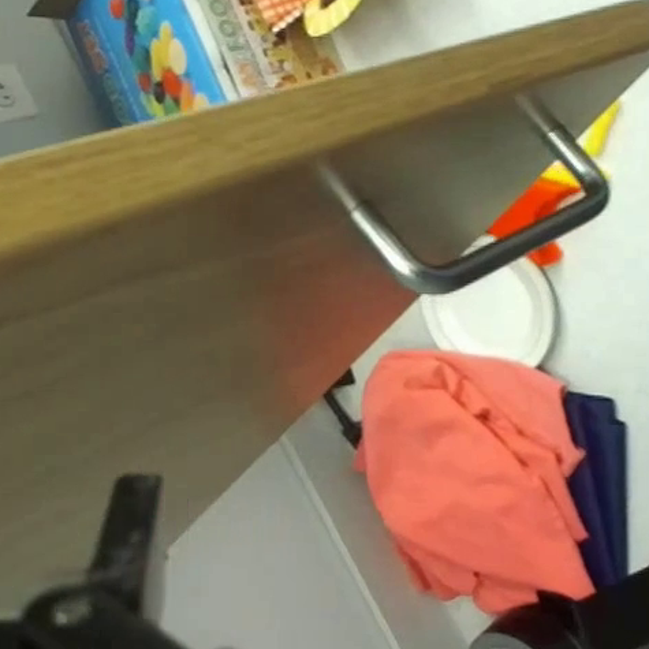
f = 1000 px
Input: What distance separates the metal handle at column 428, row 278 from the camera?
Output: 0.262 m
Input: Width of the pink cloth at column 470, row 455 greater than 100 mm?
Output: Yes
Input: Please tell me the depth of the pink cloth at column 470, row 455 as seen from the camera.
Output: 1.052 m
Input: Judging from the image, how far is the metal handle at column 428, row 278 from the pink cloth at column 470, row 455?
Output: 0.821 m
